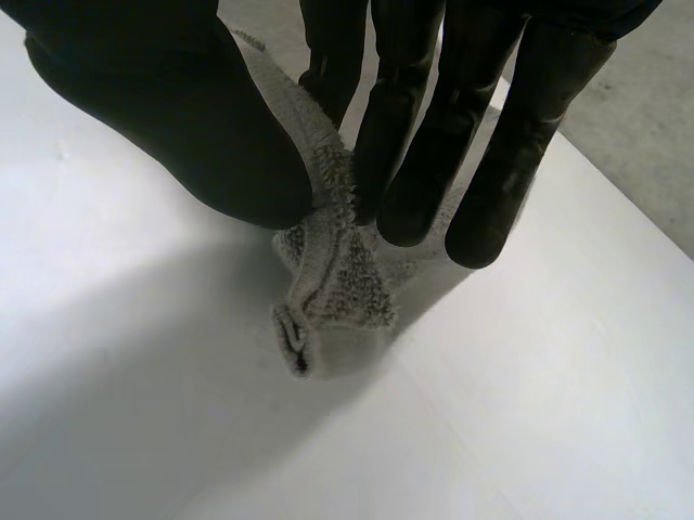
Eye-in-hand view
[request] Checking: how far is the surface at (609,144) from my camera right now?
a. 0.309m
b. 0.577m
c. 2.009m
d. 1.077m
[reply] b
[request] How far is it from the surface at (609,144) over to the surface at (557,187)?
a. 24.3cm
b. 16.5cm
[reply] b
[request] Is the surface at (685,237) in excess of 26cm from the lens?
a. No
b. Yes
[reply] b
